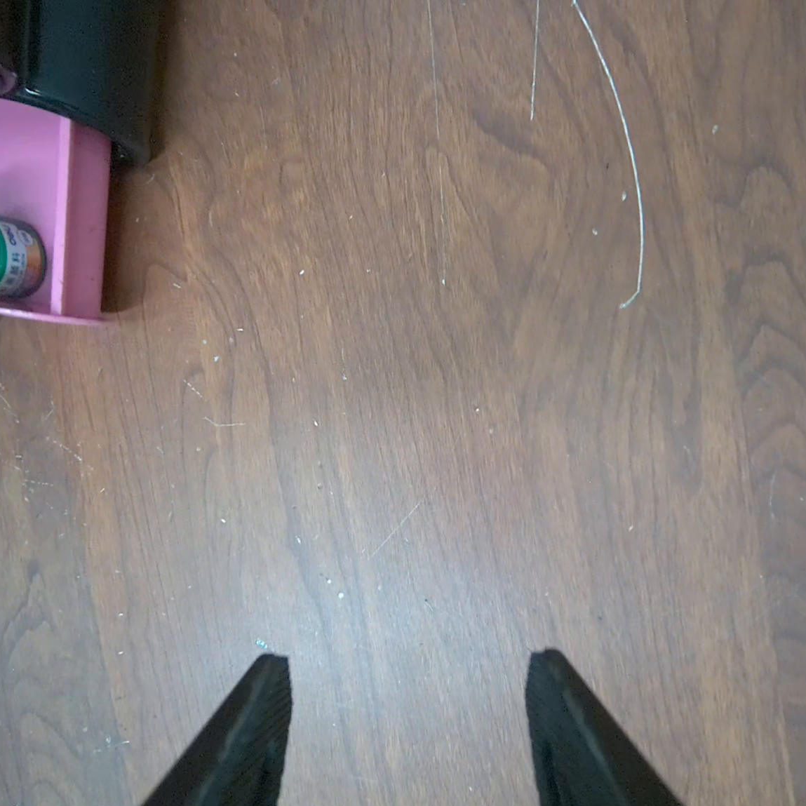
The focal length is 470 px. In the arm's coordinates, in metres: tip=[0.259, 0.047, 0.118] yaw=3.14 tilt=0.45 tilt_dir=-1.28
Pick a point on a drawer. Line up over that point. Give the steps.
Drawer: at (81, 218)
Where the gripper would land: (454, 532)
Gap right in the picture ~ -0.155 m
Gap up in the picture ~ 0.123 m
Picture right, in the arm's axes = (cos(yaw), sin(yaw)) = (cos(3.14), sin(3.14)) = (-1.000, 0.002)
Picture up, in the arm's axes = (-sin(yaw), cos(yaw)) = (-0.002, -1.000)
Move = gap right * picture right + gap up * picture up = -0.155 * (-1.000, 0.002) + 0.123 * (-0.002, -1.000) = (0.155, -0.123) m
Goal = tip + move = (0.259, 0.047) + (0.155, -0.123) = (0.414, -0.076) m
Length of the move = sqrt(0.155**2 + (-0.123)**2) = 0.198 m
Lined up before moving (within 0.02 m)? 0.198 >= 0.02, so no
